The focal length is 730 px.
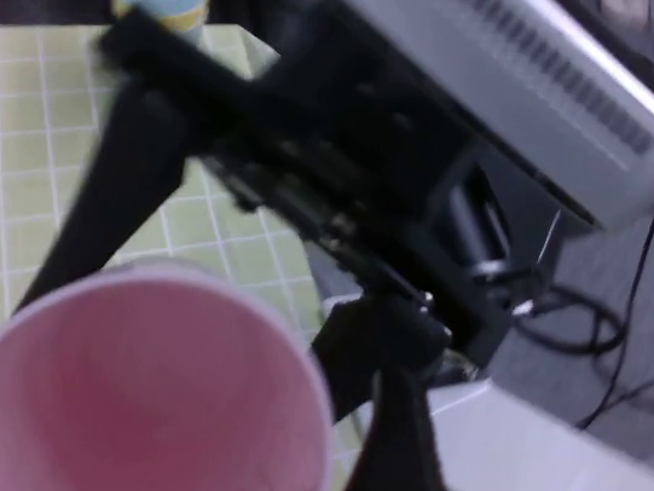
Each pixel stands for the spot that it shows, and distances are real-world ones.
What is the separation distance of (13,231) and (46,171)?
72 mm

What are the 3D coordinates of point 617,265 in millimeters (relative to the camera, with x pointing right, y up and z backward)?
(669, -46, -1722)

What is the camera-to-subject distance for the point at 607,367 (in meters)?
1.536

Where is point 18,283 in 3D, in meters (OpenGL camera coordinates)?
(-0.237, -0.029, -0.566)

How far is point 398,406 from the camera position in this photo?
9.7cm

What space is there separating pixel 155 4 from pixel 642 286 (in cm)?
141.6

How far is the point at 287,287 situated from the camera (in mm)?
608

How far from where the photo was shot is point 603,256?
5.694 feet

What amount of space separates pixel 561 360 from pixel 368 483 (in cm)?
154.2

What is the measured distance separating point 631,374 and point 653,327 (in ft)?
0.489

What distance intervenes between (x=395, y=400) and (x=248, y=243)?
54.0 centimetres

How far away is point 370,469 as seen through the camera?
3.19 inches

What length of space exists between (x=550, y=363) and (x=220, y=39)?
1.047 m

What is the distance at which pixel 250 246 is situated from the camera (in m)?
0.631

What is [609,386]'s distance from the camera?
4.948 ft

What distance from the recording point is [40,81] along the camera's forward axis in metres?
0.722

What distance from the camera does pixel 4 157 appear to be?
65.0 centimetres

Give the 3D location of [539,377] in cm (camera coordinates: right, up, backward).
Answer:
(42.7, -26.6, -149.6)
